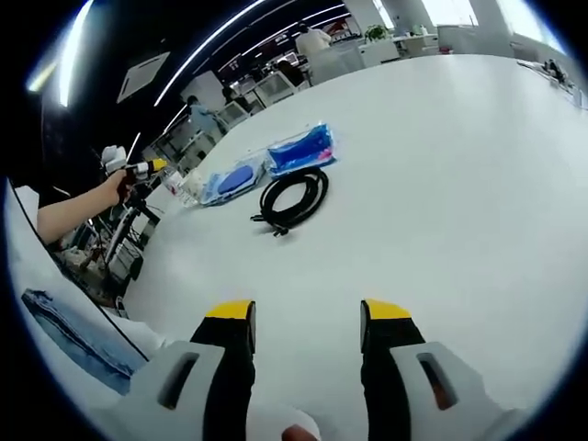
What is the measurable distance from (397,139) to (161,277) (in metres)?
0.57

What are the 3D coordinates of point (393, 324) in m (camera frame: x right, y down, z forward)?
(0.041, 0.050, 0.072)

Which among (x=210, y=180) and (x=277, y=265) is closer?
(x=277, y=265)

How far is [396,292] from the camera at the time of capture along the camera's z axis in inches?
5.36

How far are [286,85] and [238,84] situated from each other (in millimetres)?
1512

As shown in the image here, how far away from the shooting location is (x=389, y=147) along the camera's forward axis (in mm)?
254

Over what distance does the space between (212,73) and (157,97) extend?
6.250 ft

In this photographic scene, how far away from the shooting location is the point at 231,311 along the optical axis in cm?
8.5

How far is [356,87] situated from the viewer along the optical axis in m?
0.52

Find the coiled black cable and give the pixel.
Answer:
(292, 201)

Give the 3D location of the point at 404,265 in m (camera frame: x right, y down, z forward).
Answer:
(0.087, 0.043, 0.147)

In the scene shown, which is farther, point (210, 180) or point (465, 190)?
point (210, 180)

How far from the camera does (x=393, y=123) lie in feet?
0.94

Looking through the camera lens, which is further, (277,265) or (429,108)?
(429,108)

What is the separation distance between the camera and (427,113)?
0.858ft

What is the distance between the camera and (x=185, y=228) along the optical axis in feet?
1.47

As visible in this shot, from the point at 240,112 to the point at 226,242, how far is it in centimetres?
297.9

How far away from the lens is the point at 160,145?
4062mm
